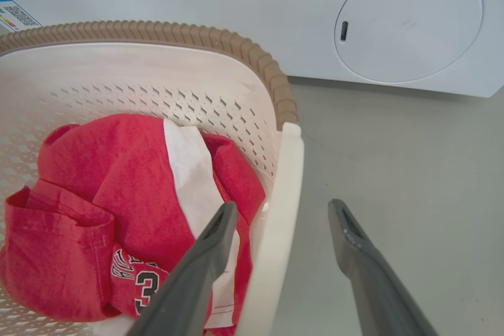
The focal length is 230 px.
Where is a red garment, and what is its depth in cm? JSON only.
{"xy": [101, 232], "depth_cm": 17.4}
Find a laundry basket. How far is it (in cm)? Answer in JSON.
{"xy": [67, 73], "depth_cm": 17.9}
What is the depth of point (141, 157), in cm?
18.6
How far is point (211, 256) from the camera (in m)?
0.08
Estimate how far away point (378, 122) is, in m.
0.27
